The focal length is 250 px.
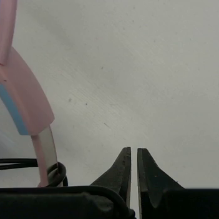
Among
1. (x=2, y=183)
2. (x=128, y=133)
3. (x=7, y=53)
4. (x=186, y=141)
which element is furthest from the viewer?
(x=186, y=141)

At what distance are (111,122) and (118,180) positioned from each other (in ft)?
0.871

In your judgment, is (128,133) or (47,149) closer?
(47,149)

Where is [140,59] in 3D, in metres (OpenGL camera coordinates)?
(0.048, 0.076, -0.372)

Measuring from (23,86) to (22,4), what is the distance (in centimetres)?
26.4

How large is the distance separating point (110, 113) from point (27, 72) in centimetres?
25.6

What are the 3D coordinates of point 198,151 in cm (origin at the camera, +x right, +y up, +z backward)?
(15.3, -7.3, -40.6)

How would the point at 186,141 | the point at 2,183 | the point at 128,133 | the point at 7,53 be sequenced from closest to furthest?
1. the point at 7,53
2. the point at 2,183
3. the point at 128,133
4. the point at 186,141

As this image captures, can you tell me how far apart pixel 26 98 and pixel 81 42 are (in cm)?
25.9

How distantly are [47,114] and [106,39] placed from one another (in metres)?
0.263

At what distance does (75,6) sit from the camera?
343 millimetres

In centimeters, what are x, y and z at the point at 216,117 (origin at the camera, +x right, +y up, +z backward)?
(18.8, -1.4, -41.4)

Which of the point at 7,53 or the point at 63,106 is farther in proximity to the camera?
the point at 63,106

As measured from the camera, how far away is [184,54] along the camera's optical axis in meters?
0.393

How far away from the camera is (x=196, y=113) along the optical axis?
0.403 meters

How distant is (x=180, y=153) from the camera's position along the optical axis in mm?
397

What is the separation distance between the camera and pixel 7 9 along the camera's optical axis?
0.095 meters

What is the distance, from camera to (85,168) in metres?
0.354

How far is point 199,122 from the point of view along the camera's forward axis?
0.405m

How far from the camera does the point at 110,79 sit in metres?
0.360

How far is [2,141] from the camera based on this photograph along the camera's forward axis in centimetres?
32.4

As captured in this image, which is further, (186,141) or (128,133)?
(186,141)

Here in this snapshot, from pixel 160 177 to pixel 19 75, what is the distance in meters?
0.071
